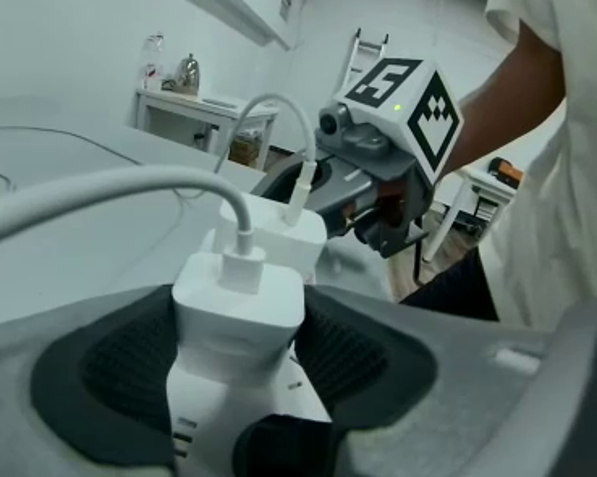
[request] Say whether the white charger located at (238, 304) is located less than 12 centimeters from the camera that shot this.
[reply] yep
[request] In terms of distance from the camera, does the surface at (259, 223) exceed the surface at (36, 135)?
[reply] nope
[request] What's the camera's distance to the surface at (387, 175) in centimeters?
[reply] 16.2 centimeters
[request] For this photo, is the surface at (186, 65) or the surface at (326, 149) closer to the camera?
[reply] the surface at (326, 149)
[request] Ranking the surface at (162, 76) and the surface at (350, 215) by distance from the camera, which comes out farther?
[reply] the surface at (162, 76)
[request] The surface at (387, 175) and the white charger located at (238, 304): distance in centimeters?
[reply] 12.8 centimeters
[request] If I drew a straight line from the surface at (162, 76) to the surface at (326, 149), how long would it be in centimeters?
[reply] 136.7 centimeters
